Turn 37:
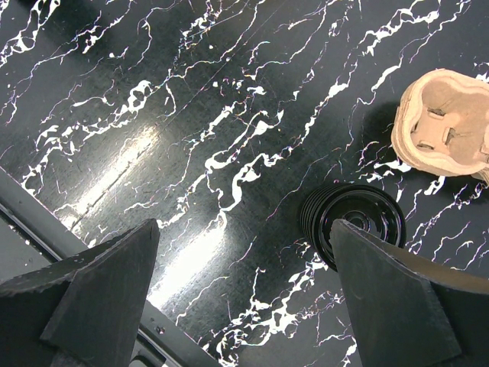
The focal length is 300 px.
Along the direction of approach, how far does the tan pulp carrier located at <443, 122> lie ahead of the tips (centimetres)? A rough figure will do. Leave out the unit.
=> 21
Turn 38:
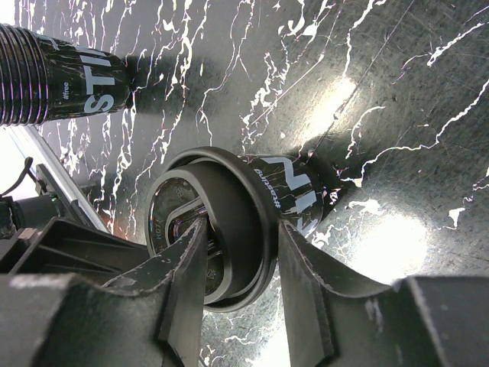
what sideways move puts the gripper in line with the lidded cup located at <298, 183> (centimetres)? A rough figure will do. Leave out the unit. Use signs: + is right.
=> 3
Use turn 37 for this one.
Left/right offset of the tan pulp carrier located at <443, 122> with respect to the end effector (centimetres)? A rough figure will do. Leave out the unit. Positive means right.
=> 24
